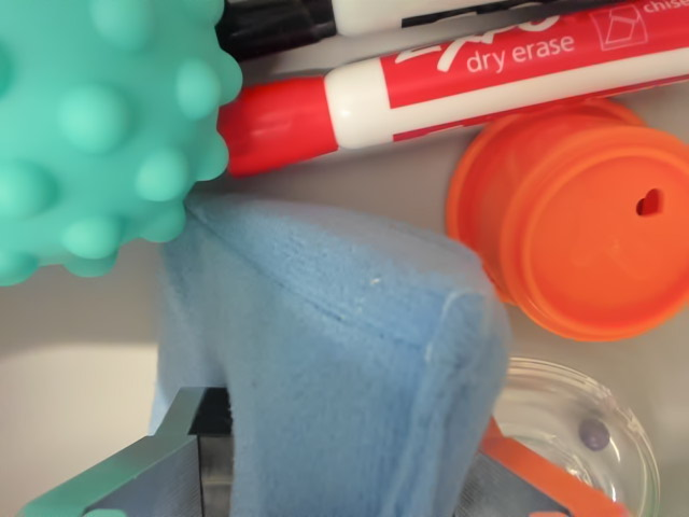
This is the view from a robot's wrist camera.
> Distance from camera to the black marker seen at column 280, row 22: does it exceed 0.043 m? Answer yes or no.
yes
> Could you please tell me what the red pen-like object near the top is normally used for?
Writing on whiteboards
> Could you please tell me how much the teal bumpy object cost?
I'm afraid the photo can't show how much the teal bumpy object cost.
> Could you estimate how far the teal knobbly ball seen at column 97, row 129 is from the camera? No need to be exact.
About 0.07 m.
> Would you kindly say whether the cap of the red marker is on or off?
The cap is on the red marker.
